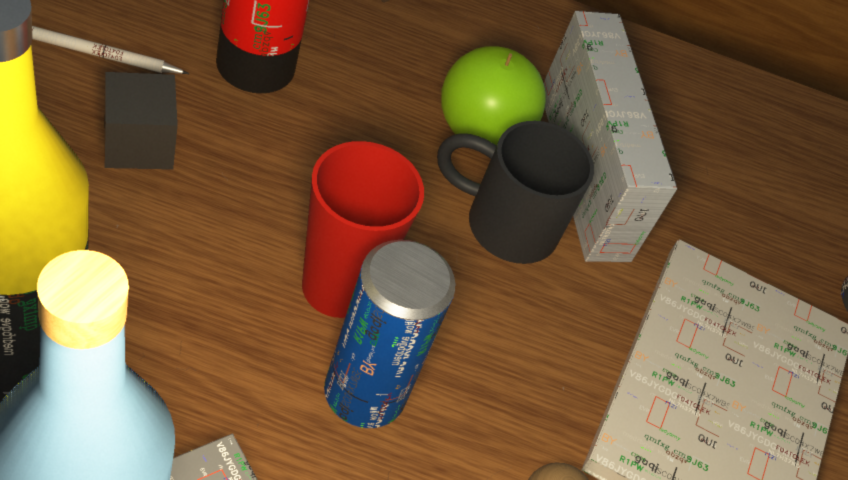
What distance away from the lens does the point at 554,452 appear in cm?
76.3

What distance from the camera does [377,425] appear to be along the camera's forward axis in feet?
2.419

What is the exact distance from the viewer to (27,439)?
0.461 metres

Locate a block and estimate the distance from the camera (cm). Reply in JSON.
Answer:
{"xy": [140, 120], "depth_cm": 78.8}

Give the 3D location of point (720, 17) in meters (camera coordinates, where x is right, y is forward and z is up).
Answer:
(0.304, 1.226, 0.228)

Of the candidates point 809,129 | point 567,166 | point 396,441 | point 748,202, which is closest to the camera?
point 396,441

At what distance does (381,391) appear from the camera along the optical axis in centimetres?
70.2

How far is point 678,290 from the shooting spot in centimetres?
84.5

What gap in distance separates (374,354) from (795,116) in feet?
1.676

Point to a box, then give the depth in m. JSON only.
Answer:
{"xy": [611, 134], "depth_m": 0.823}

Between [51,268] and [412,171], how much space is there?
34.5 centimetres

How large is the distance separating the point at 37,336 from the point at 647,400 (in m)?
0.389

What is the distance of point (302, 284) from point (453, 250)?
0.380ft

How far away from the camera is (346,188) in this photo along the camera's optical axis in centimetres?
75.9

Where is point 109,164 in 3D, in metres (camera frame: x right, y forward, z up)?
(-0.214, 0.814, 0.051)

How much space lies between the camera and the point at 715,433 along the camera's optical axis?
780 mm

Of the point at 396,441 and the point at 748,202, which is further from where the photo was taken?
the point at 748,202

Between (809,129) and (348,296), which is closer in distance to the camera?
(348,296)

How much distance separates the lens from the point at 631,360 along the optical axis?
0.799 m
